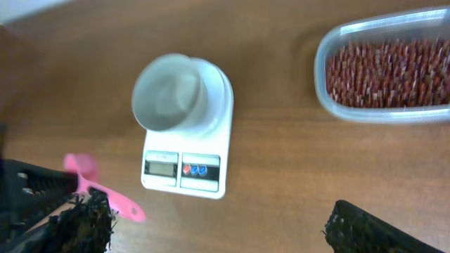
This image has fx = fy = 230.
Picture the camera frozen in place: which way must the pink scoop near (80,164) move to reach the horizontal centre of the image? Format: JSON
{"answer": "right"}
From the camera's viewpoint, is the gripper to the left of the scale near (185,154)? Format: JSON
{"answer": false}
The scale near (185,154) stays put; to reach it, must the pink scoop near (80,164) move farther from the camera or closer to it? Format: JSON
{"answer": "farther"}
